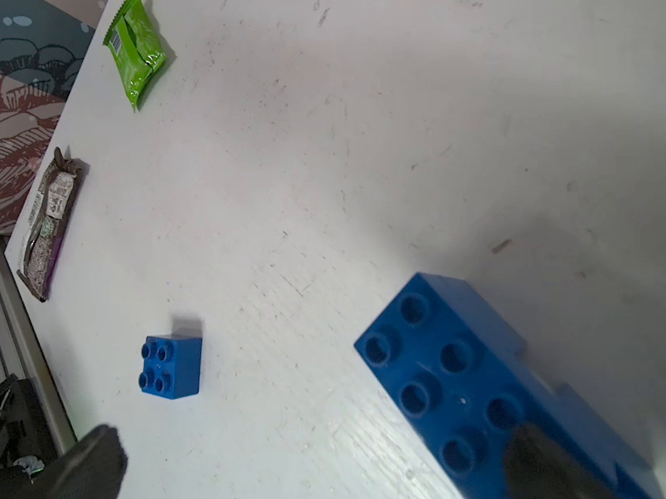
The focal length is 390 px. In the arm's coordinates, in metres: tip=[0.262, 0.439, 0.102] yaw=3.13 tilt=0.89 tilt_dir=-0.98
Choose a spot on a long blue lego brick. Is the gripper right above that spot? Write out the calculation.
Long blue lego brick: at (472, 391)
Where the gripper would land: (437, 394)
Error right in the image ≈ 0.029 m
Error up in the image ≈ 0.011 m
Image right, in the arm's axes = (cos(yaw), sin(yaw)) = (cos(3.13), sin(3.13)) = (-1.000, 0.012)
Image up, in the arm's axes = (-sin(yaw), cos(yaw)) = (-0.012, -1.000)
Move = error right * image right + error up * image up = 0.029 * (-1.000, 0.012) + 0.011 * (-0.012, -1.000) = (-0.029, -0.011) m
Goal = tip + move = (0.262, 0.439) + (-0.029, -0.011) = (0.233, 0.428) m
Length of the move = sqrt((-0.029)^2 + (-0.011)^2) = 0.031 m
Lined up (within 0.02 m)? 0.031 >= 0.02, so no
